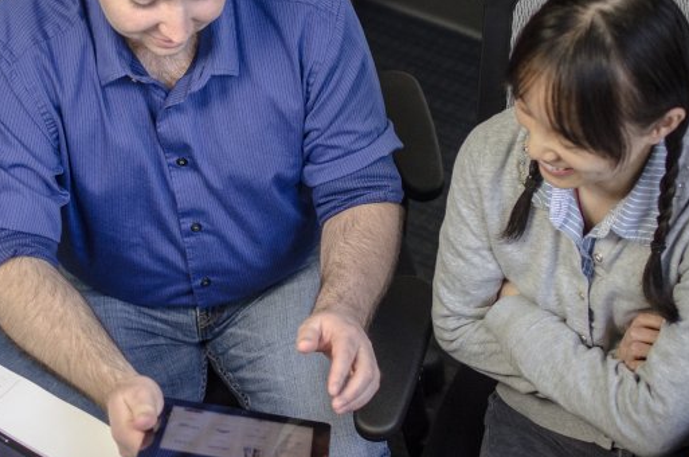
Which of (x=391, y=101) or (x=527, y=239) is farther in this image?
(x=391, y=101)

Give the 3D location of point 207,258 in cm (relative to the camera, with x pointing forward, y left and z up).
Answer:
(182, 20, -4)

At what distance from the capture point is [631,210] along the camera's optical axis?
58.1 inches

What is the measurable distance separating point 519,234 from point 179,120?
493 millimetres

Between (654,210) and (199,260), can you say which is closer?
(654,210)

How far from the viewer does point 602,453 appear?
5.27ft

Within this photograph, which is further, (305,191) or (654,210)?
(305,191)

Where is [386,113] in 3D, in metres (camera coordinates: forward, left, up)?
(1.88, -0.06, 0.17)

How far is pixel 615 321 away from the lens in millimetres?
1584

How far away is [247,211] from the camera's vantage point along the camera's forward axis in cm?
181

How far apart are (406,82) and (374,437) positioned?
659 millimetres

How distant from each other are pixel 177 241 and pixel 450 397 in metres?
0.45

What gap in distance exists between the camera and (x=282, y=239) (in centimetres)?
187

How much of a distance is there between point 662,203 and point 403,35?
1.78m

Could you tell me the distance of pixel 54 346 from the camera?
155 centimetres

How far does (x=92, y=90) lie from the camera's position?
1.68 meters

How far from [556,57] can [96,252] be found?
80 cm

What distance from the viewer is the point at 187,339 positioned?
6.14 feet

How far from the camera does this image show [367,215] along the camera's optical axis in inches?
69.2

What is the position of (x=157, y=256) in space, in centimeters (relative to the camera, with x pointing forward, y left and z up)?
(181, 27, -4)

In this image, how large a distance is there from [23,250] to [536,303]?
679 millimetres
